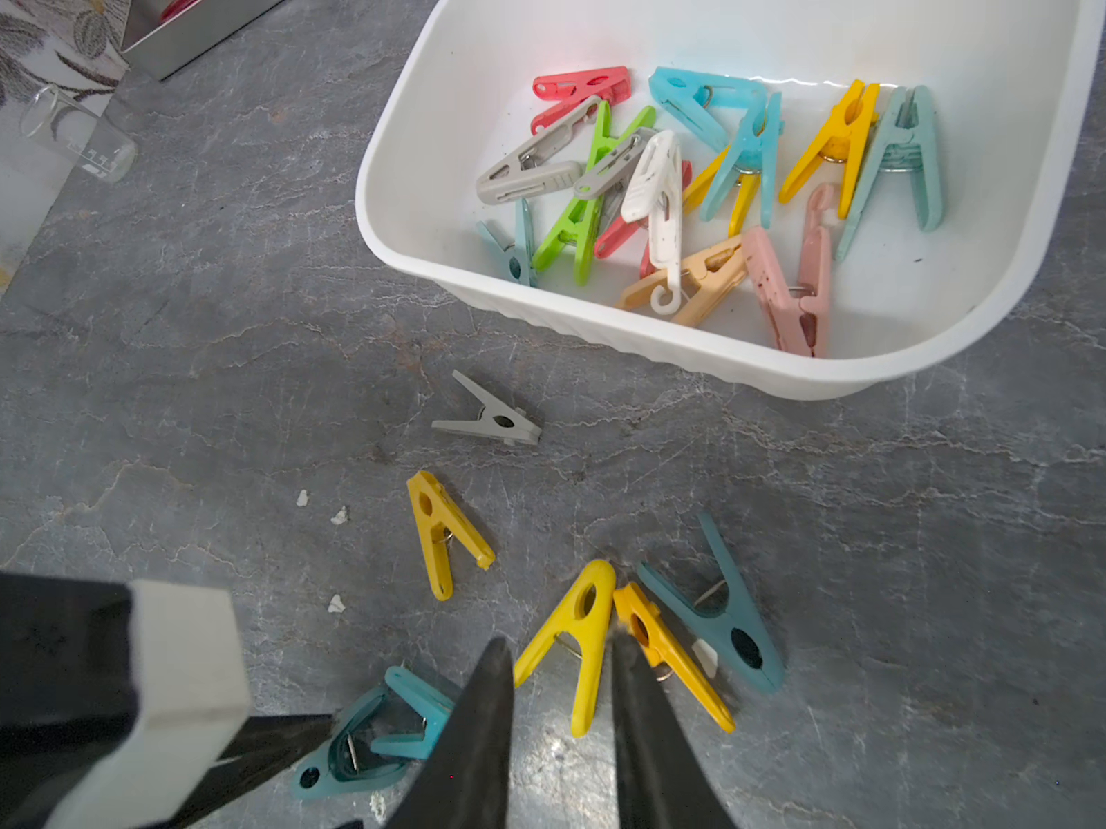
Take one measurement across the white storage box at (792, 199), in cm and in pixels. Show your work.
Actual size ≈ 23.8 cm
Opposite edges: (356, 199), (1060, 199)
Apparent size = 1060 − 356 = 704 px
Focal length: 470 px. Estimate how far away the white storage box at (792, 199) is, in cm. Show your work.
Depth = focal length × actual size ÷ apparent size = 470 × 23.8 ÷ 704 = 15.9 cm
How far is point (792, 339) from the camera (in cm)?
17.9
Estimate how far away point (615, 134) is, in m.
0.25
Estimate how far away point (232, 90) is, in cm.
40.6
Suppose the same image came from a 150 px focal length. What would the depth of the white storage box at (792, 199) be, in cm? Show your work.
Depth = focal length × actual size ÷ apparent size = 150 × 23.8 ÷ 704 = 5.1 cm
